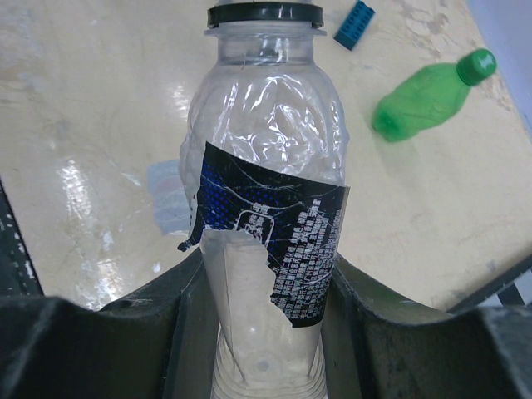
Out of the green cap seen at (475, 66) and the green bottle, which is the smaller object in actual size?
(A) the green bottle
(B) the green cap
B

When the blue brick seen at (355, 24) is moved to the green bottle, is the motion up or down in the image?
(A) up
(B) down
B

In the picture, is the green cap seen at (475, 66) further left or further right than the blue brick seen at (355, 24)?
(A) left
(B) right
B

Is the blue brick seen at (355, 24) a place that the green cap seen at (475, 66) reaches by moving closer to the camera or farther from the camera?
(A) farther
(B) closer
A

